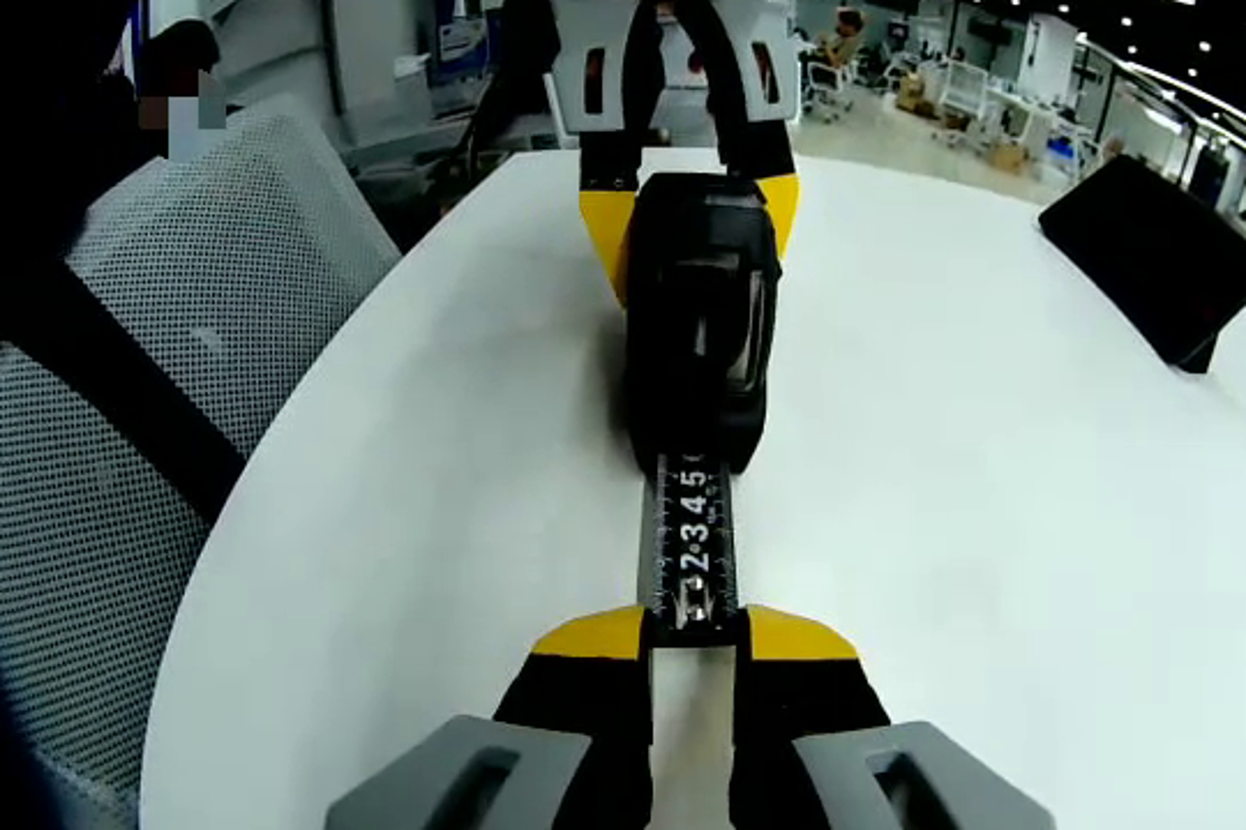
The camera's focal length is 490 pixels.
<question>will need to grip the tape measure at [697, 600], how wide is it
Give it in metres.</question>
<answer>0.022m.</answer>
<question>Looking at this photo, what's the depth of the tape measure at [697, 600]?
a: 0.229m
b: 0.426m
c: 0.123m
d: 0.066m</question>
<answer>c</answer>
